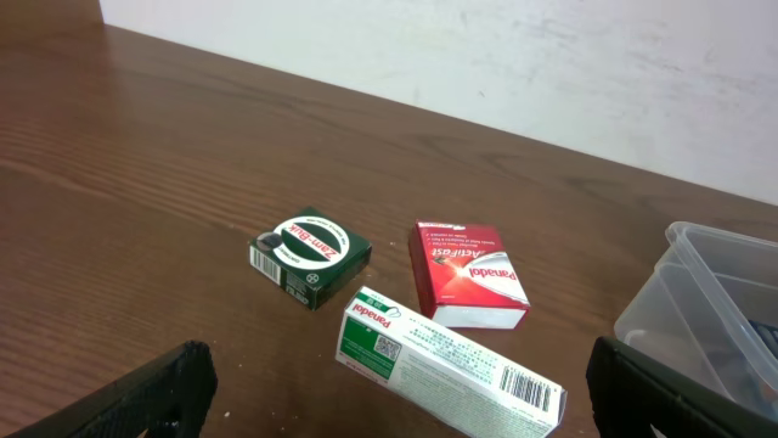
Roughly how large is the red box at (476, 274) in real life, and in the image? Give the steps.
True size ≈ 7.7 cm
Opposite edges: (415, 273), (517, 276)
Size in pixels = √((517 − 415)² + (276 − 273)²) = 102 px
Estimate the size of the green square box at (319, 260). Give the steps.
True size ≈ 6.6 cm
Opposite edges: (275, 227), (347, 281)
Size in pixels = √((347 − 275)² + (281 − 227)²) = 90 px
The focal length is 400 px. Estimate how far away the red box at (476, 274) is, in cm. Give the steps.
Distance from the camera = focal length × true size / size in pixels = 400 × 7.7 / 102 = 30.2 cm
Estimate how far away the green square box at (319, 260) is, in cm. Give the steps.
Distance from the camera = focal length × true size / size in pixels = 400 × 6.6 / 90 = 29.3 cm
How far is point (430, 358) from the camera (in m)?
0.205
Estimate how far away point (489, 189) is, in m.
0.448
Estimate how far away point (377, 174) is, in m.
0.428
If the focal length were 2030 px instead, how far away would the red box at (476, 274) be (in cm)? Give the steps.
Distance from the camera = focal length × true size / size in pixels = 2030 × 7.7 / 102 = 153.2 cm
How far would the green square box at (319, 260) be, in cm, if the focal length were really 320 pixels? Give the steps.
Distance from the camera = focal length × true size / size in pixels = 320 × 6.6 / 90 = 23.5 cm
